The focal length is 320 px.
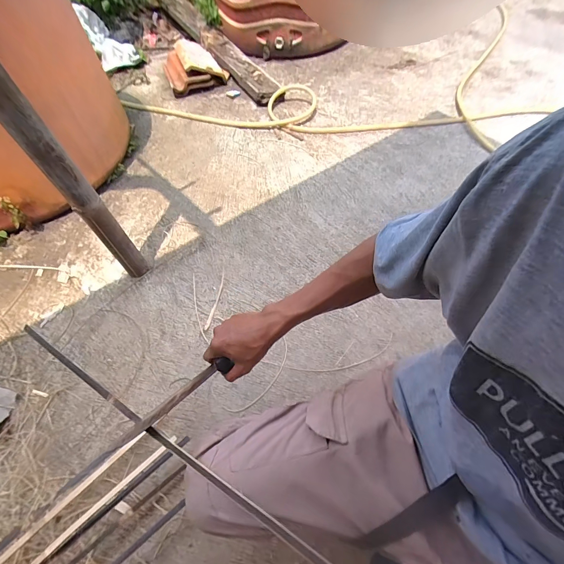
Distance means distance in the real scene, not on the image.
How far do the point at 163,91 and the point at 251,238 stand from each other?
0.948 metres

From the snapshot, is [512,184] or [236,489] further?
[236,489]

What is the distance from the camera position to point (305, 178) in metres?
1.151

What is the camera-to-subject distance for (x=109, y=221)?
75.7 centimetres

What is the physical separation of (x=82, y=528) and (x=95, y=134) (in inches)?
40.88

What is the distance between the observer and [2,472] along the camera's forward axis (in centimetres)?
66.1

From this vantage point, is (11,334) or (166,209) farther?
(166,209)

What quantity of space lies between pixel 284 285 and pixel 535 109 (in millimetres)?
1273

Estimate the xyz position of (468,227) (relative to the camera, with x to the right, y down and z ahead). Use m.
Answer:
(0.147, -0.043, 0.253)

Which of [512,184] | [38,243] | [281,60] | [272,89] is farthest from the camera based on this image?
[281,60]

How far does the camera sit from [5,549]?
564 millimetres

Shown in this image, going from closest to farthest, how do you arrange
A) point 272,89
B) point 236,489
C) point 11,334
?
point 236,489, point 11,334, point 272,89

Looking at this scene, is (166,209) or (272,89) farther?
(272,89)

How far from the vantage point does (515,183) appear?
8.11 inches

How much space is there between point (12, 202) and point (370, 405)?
43.73 inches

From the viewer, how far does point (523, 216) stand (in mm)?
206

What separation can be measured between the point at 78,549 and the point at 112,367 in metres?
0.347

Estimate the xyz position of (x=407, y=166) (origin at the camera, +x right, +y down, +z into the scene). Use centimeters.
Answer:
(45.7, -42.2, 116.6)

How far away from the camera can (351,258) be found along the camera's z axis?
1.436ft

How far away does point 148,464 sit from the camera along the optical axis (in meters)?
0.659

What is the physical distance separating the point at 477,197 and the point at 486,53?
185.0 centimetres

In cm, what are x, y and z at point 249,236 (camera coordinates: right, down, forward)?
(-10.4, -14.5, 100.6)

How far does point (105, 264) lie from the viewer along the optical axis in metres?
0.950
